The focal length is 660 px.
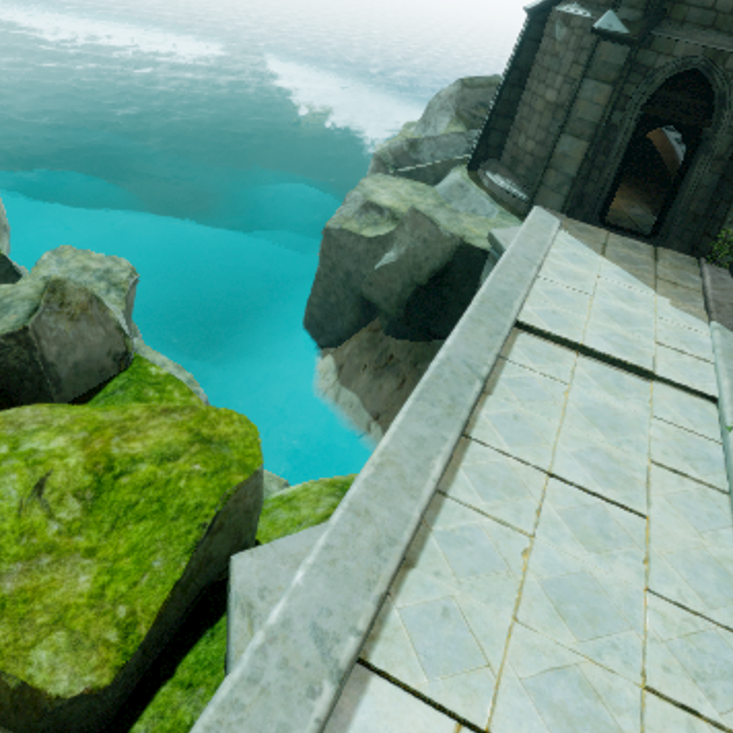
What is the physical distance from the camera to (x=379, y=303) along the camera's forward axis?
50.7 ft

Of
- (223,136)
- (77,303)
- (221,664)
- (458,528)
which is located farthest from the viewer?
(223,136)

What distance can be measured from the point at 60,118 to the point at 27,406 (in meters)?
63.3

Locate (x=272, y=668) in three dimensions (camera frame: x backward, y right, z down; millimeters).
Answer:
(-4663, -646, 1966)

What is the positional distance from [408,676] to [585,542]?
2453 millimetres

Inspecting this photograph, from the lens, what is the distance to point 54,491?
5802mm

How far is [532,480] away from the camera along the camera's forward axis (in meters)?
7.21

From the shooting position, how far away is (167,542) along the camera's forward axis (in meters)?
5.74

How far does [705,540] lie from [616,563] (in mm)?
1188

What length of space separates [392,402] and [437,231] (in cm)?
397

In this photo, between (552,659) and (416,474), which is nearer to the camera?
(552,659)

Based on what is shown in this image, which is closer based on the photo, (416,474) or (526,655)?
(526,655)

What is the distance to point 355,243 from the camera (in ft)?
53.0

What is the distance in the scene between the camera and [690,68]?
515 inches

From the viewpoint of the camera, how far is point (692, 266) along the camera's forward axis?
1379 centimetres

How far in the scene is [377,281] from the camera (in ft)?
50.3

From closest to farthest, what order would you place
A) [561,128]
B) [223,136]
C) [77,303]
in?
[77,303] → [561,128] → [223,136]

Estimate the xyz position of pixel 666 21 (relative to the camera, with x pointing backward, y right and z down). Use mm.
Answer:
(-12896, 6008, -6989)

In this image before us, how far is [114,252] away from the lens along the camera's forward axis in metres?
21.9

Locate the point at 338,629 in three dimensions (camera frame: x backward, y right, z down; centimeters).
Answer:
(-502, -22, 184)

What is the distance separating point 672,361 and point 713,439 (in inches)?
65.4

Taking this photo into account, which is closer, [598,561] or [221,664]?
[221,664]

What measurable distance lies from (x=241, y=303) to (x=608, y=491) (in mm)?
18347
